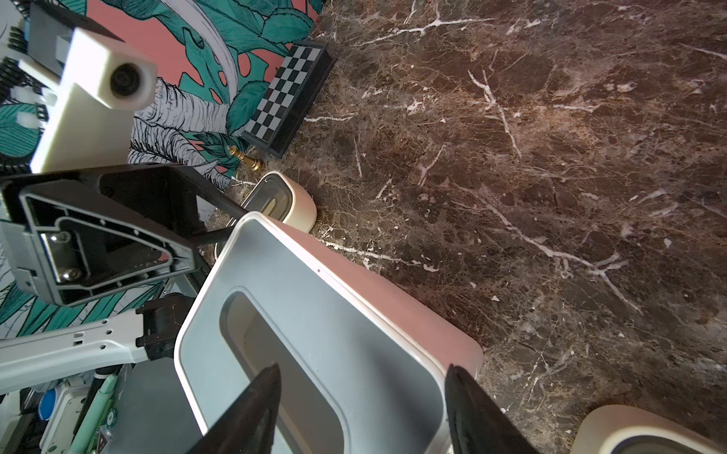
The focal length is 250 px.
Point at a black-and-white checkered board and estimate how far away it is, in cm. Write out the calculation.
Location: (261, 125)
Opposite edges: (255, 136), (307, 46)
Size in the image = sqrt((307 - 255)^2 + (136 - 46)^2) = 104 px
Physical size ≈ 22.2 cm
Depth = focal length * physical size / size in the image = 250 * 22.2 / 104 = 53.4 cm
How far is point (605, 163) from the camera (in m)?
0.290
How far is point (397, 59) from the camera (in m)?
0.483
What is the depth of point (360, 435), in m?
0.112
